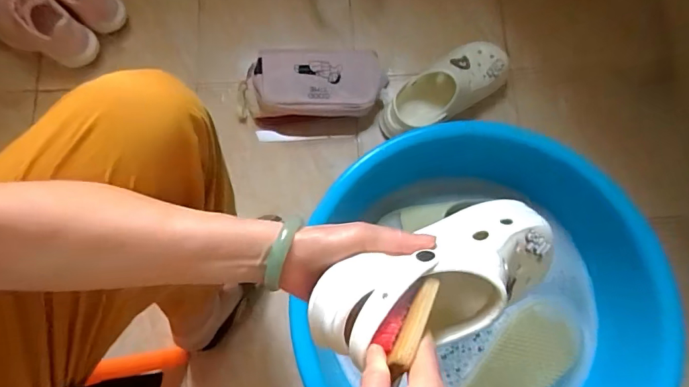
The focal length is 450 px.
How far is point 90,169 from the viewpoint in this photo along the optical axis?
1.122ft

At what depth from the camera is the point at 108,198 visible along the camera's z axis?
335 mm

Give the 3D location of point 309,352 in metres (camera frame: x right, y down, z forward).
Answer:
(-0.046, 0.205, 0.577)

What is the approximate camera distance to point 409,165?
0.667 meters

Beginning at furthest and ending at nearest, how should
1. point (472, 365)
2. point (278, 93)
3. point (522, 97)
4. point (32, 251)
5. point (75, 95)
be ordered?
point (522, 97) > point (278, 93) > point (472, 365) > point (75, 95) > point (32, 251)

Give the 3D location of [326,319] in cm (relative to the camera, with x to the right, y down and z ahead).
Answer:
(-1.4, 9.6, 34.2)

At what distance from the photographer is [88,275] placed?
0.328 metres

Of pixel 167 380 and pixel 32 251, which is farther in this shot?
pixel 167 380

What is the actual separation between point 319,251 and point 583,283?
54.2cm

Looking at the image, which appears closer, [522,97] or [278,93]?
[278,93]

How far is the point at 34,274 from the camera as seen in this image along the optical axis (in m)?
0.312

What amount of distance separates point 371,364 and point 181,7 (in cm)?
103.5

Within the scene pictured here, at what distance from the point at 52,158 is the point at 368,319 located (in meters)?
0.267

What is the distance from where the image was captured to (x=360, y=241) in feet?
1.192

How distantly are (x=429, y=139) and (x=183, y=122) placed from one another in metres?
0.371

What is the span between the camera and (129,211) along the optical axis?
334 millimetres

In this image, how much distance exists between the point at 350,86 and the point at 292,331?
430mm

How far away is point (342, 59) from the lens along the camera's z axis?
2.534ft

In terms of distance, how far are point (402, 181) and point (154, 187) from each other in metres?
0.416

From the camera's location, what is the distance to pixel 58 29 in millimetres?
800

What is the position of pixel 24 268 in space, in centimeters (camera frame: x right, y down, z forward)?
(-21.9, 5.1, 30.7)

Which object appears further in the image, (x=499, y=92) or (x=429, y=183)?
(x=499, y=92)

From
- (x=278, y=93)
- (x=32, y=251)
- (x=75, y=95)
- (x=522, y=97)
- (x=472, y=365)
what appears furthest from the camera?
(x=522, y=97)
